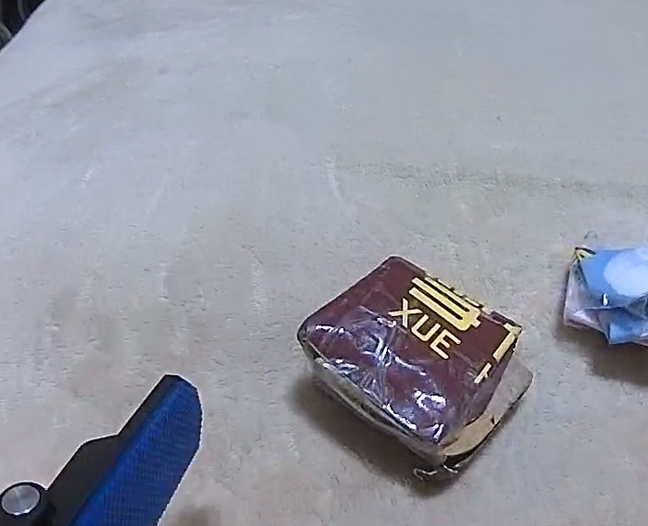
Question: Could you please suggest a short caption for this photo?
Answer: Gripper approaching packets on fabric

Question: Tell me how far into the scene the point at (439, 119) sits, measured from the camera.
Answer: 28.3 centimetres.

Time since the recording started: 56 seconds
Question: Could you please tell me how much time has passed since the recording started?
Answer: 56 seconds

Question: Find the distance between the point at (643, 263) and the beige bed at (263, 125).
Answer: 18.1 centimetres.

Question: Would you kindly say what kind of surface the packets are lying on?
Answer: On a pale, soft fabric surface

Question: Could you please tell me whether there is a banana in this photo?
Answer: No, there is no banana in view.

